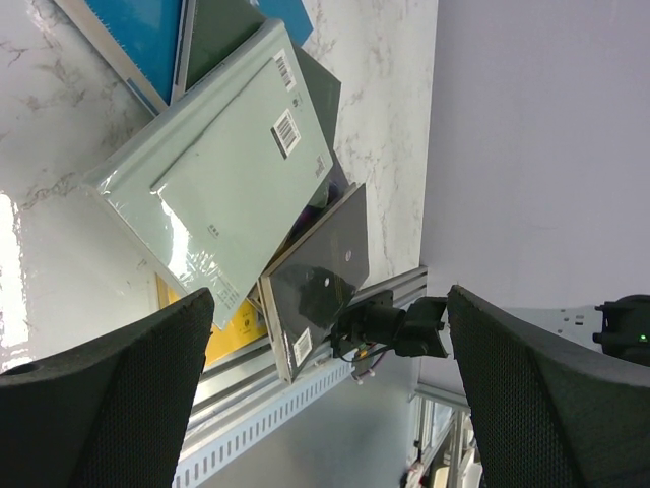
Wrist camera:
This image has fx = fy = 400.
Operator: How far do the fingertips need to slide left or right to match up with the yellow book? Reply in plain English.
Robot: The lateral shift required before the jaws line up with the yellow book is 0.088 metres to the left.
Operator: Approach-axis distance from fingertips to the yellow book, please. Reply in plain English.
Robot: Along the gripper's pointing direction, the yellow book lies ahead of the fingertips by 0.119 metres.
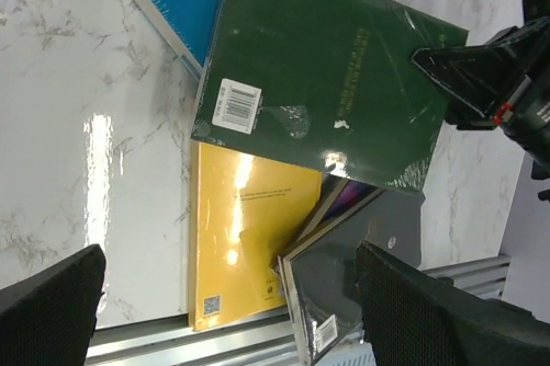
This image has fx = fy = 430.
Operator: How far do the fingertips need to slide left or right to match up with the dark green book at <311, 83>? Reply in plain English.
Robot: The lateral shift required before the jaws line up with the dark green book at <311, 83> is 0.066 metres to the right.
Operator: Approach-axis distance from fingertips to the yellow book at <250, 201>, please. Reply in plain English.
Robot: Along the gripper's pointing direction, the yellow book at <250, 201> lies ahead of the fingertips by 0.176 metres.
